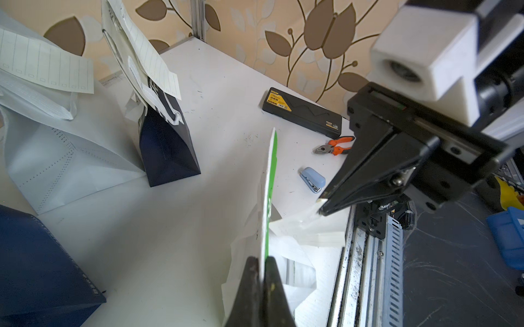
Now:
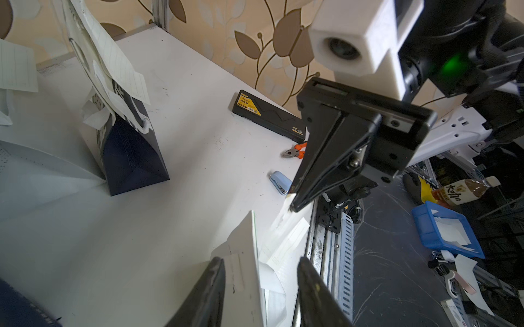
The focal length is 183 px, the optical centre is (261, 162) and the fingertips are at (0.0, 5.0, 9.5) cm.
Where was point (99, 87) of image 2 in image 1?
[133, 80]
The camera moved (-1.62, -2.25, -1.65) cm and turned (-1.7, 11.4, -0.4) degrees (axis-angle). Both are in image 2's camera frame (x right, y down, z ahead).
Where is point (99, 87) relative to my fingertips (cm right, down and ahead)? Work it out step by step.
Same point in image 1: (133, 80)
Lens distortion: small
Corrected for the turn = (133, 80) rotated by (1.7, -11.4, 0.4) degrees = (67, 56)
Disparity in x = 67 - 99 = -32 px
Pixels from centre = 67 - 261 = -194 px
Depth = (focal length × move right - pixels from centre × move ahead) / disparity = (183 × (-1.62) - (-194) × (-1.65)) / (-32) = (-296.46 - 320.1) / (-32) = -616.56 / (-32) = 19.3 cm
Right of the camera ≈ -17.1 cm
Down from the camera ≈ -7.5 cm
From the fingertips = (right, down, depth) - fingertips = (-17.1, -7.5, 19.3) - (0.0, 5.0, 9.5) = (-17.1, -12.5, 9.8) cm
Would closing now pinch that exact spot? no
